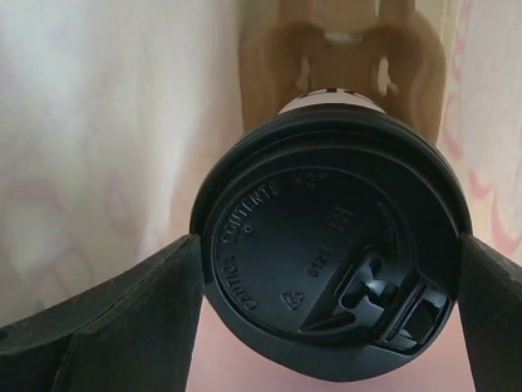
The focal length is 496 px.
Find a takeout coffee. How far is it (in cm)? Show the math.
Pixel: (331, 241)
Edges: (278, 362), (383, 116)
Size in pixels = sqrt((383 - 278)^2 + (362 - 116)^2) = 267 px
True size ≈ 8.3 cm
Distance = focal length * true size / size in pixels = 496 * 8.3 / 267 = 15.4 cm
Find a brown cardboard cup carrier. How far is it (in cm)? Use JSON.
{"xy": [344, 40], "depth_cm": 23.7}
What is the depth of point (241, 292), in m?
0.149
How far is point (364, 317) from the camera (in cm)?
14.9
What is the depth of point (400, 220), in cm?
14.0
